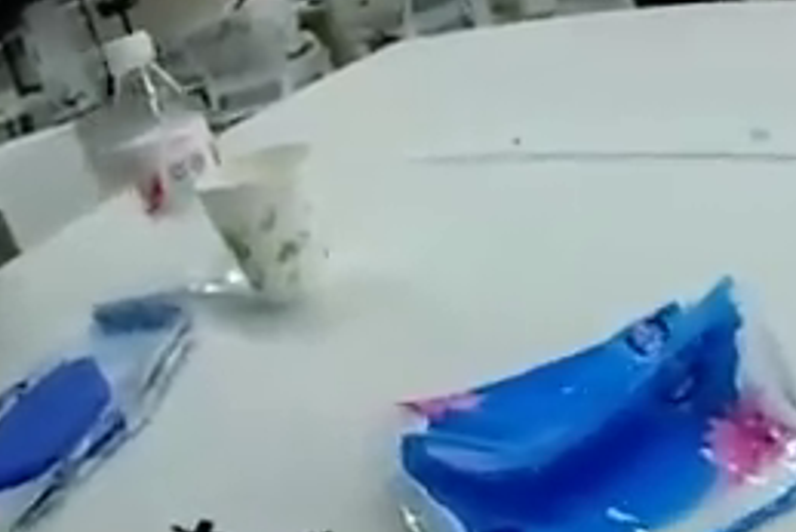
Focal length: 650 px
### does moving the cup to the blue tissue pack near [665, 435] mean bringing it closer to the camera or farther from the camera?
Closer

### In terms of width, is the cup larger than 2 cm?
Yes

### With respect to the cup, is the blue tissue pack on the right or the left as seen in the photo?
Right

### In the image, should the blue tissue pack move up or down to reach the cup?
Up

